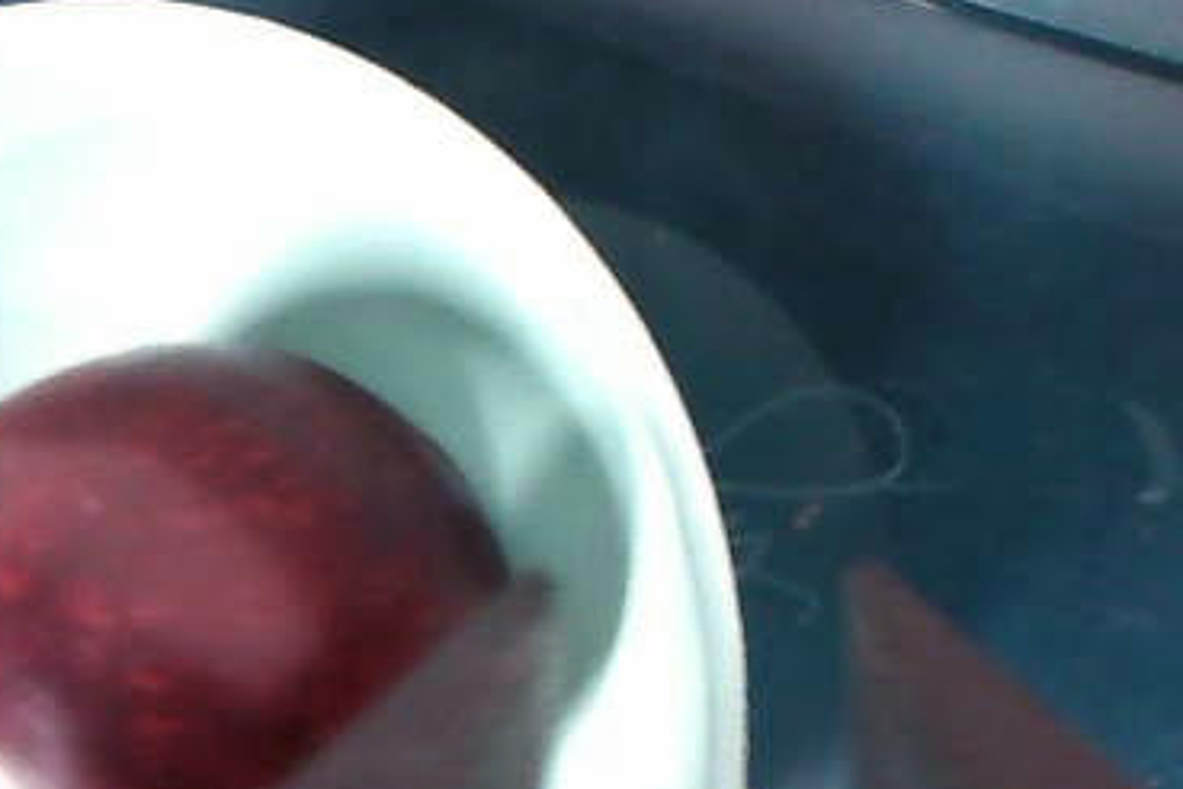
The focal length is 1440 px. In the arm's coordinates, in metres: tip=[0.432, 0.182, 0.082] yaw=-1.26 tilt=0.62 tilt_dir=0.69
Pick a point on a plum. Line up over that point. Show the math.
Plum: at (123, 623)
Where the gripper would land: (707, 615)
Gap right in the picture: about -0.042 m
Gap up in the picture: about 0.000 m
Picture right, in the arm's axes = (cos(yaw), sin(yaw)) = (cos(-1.26), sin(-1.26)) = (0.306, -0.952)
Picture up, in the arm's axes = (-sin(yaw), cos(yaw)) = (0.952, 0.306)
Move = gap right * picture right + gap up * picture up = -0.042 * (0.306, -0.952) + 0.000 * (0.952, 0.306) = (-0.013, 0.040) m
Target = tip + move = (0.432, 0.182) + (-0.013, 0.040) = (0.419, 0.222) m
Distance to move = sqrt((-0.013)^2 + 0.040^2) = 0.042 m
Lined up to begin with (within 0.02 m)? 0.042 >= 0.02, so no
